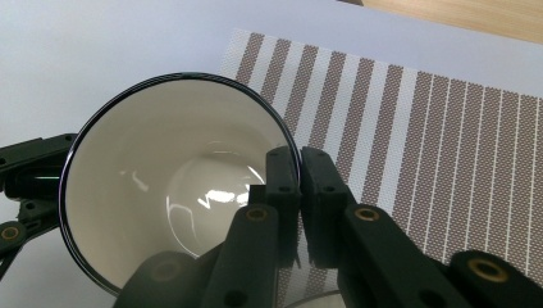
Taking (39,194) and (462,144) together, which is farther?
(462,144)

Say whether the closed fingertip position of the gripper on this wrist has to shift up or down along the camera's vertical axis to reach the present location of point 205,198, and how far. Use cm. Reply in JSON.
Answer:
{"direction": "down", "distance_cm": 1.9}

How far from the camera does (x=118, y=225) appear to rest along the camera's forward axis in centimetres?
9.9

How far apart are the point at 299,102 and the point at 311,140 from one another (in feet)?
0.10

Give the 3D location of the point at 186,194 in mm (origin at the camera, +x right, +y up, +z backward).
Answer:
(-47, -23, -156)

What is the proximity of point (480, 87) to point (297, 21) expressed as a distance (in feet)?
0.49

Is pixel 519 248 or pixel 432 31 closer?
pixel 519 248

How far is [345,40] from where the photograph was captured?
223 millimetres

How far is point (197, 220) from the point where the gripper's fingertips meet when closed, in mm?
76

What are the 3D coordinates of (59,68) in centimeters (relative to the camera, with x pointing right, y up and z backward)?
(-17.4, 7.0, -22.8)

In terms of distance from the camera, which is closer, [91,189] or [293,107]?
[91,189]

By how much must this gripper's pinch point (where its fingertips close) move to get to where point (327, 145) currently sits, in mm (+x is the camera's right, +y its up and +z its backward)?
(32, 12, -91)

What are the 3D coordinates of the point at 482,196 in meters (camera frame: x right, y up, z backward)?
(0.146, -0.030, -0.191)

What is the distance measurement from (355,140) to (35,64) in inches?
10.49

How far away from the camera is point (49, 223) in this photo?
0.363 ft

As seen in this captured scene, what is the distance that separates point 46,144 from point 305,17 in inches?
7.88

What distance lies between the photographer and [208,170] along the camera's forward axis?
0.16 meters

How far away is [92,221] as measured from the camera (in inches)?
3.57

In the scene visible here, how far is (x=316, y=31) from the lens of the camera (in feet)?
0.74

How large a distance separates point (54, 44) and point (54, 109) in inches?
2.37

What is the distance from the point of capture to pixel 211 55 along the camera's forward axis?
8.86 inches

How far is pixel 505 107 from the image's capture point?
0.21 meters

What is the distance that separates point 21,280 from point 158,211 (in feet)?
0.47

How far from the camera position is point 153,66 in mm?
225

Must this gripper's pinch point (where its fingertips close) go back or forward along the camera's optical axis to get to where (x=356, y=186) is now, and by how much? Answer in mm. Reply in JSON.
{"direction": "forward", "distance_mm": 83}

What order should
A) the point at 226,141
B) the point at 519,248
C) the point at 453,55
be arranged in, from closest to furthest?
the point at 226,141 < the point at 519,248 < the point at 453,55

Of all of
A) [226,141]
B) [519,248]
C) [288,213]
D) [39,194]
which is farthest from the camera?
[519,248]
